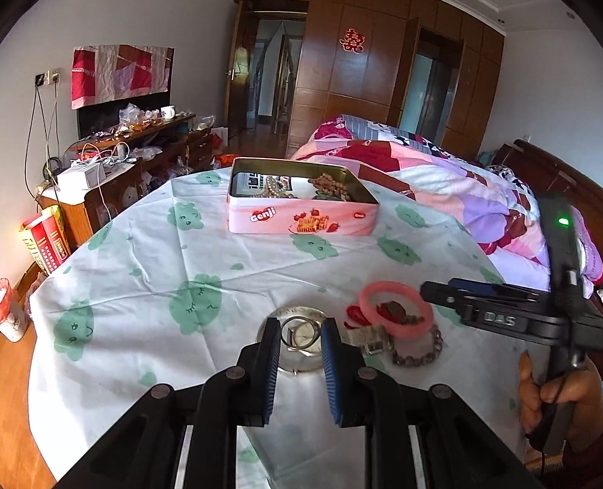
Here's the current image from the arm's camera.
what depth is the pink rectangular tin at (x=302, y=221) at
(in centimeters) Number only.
30.9
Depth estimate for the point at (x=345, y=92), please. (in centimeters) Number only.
264.5
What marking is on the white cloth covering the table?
Green cartoon-like shapes with faces
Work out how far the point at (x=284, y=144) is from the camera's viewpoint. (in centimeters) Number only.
331.5
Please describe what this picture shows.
A gripper is positioned over a cloth-covered table holding bracelets and an open tin, with another hand-held gripper at the right and a bed and a cluttered desk in the background.
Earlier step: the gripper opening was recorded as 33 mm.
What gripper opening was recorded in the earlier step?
33 mm
